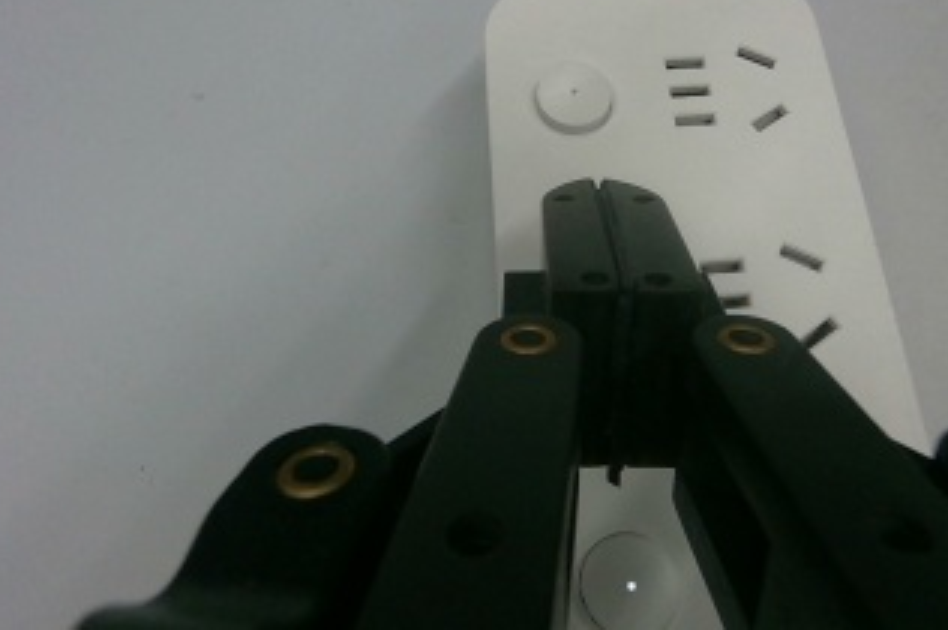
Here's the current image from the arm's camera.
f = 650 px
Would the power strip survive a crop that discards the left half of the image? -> Yes
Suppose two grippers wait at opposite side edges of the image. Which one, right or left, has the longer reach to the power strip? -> Left
